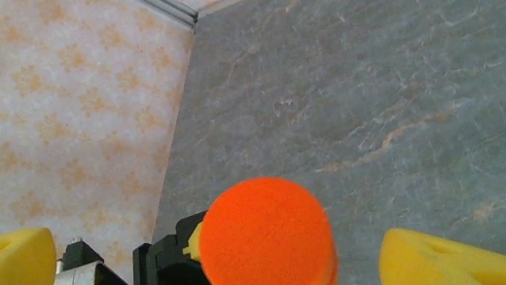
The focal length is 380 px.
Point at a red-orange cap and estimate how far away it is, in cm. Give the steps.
Position in the image: (268, 253)
Opposite edges: (203, 265), (330, 233)
Size in pixels = sqrt((330 - 203)^2 + (265 - 233)^2) = 131 px
Actual size ≈ 4.8 cm
Distance = focal length * actual size / size in pixels = 380 * 4.8 / 131 = 13.9 cm
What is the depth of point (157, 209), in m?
0.812
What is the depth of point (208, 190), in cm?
64.0
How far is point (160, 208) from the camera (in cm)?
73.6
